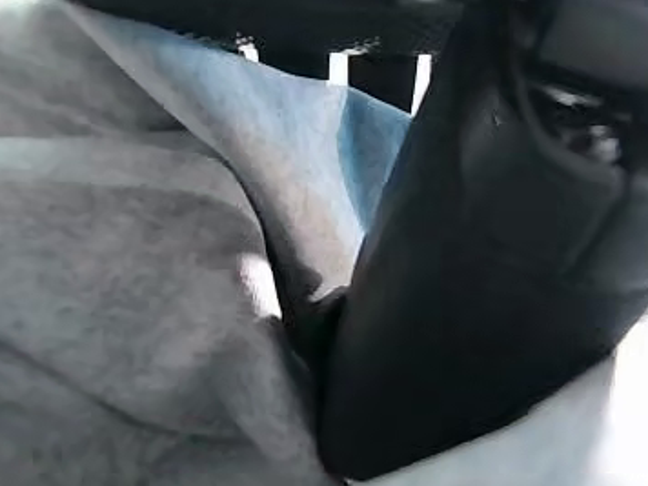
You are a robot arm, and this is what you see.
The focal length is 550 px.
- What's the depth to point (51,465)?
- 6.9 centimetres
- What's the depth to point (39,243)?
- 7.1 centimetres
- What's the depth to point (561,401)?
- 6.7 centimetres
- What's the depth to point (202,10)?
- 6.9 centimetres
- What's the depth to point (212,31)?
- 7.4 centimetres
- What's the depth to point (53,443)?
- 6.9 centimetres
